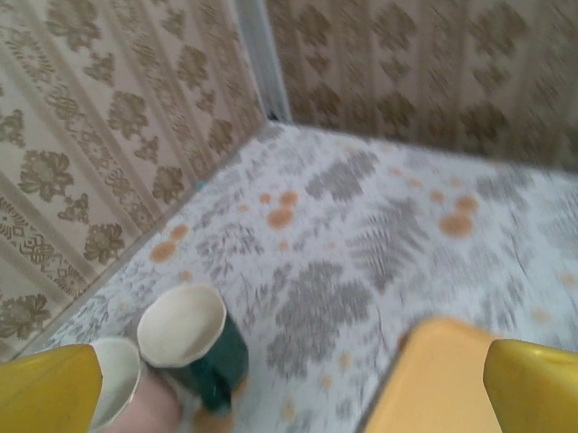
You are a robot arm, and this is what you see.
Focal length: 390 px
* **the spot at pixel <327, 55> compared to the spot at pixel <125, 278>, nearer:** spot at pixel <125, 278>
* **greater camera distance (the spot at pixel <359, 361>, the spot at pixel <142, 384>):** spot at pixel <359, 361>
* **the spot at pixel <77, 177> range from camera (centimeters):** 52.5
* **camera distance the spot at pixel <480, 114> minus the spot at pixel <426, 254> (centimeters):** 10.9
